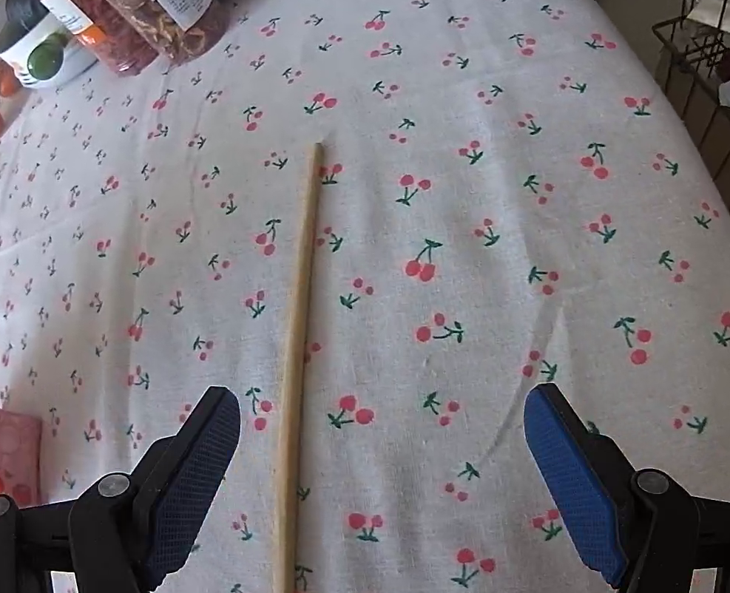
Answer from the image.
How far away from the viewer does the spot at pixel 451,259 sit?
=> approx. 17.5 centimeters
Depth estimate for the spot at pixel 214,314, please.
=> approx. 20.2 centimeters
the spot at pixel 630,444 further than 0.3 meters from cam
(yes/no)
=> no
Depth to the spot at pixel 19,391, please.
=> approx. 23.7 centimeters
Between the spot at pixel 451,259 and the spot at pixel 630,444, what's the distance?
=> approx. 9.7 centimeters
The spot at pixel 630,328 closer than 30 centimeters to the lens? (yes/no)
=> yes
